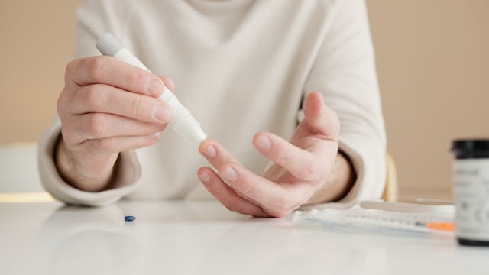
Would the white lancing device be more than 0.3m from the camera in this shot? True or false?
True.
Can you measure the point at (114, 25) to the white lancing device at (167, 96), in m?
0.363m.
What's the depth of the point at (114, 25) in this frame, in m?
1.059m.
